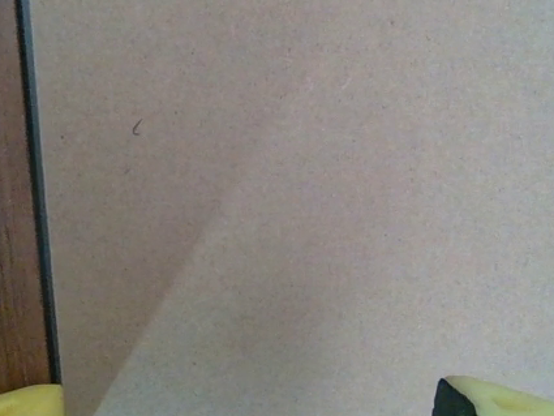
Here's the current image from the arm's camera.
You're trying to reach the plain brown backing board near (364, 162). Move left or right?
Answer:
I'd say right.
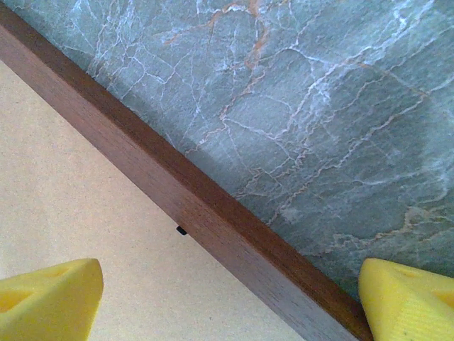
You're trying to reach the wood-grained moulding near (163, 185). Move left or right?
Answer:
I'd say left.
